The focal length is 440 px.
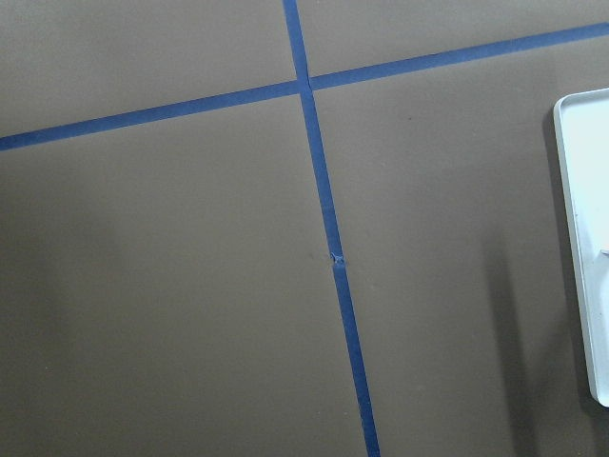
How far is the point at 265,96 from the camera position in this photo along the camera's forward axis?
1.084 feet

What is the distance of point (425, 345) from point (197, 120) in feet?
0.801

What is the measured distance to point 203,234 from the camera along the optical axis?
0.336 m

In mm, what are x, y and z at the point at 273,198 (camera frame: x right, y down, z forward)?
(-24, -25, 335)

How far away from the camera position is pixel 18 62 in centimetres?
32.7

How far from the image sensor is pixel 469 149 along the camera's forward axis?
1.096ft

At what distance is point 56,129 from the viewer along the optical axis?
0.330m

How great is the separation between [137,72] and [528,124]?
0.295 meters

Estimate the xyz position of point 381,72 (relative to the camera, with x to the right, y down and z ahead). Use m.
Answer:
(0.057, -0.118, 0.330)

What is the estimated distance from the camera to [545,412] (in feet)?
1.138

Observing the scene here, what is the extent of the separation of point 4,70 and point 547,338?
0.460m

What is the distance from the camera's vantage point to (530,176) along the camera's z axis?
1.102 feet

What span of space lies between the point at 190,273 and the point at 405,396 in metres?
0.192

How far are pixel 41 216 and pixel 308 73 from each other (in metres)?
0.228

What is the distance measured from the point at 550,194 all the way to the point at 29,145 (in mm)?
395

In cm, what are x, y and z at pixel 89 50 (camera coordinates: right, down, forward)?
(-15.9, -13.4, 32.7)

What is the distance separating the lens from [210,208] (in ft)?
1.099

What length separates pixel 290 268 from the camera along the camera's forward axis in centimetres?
33.8
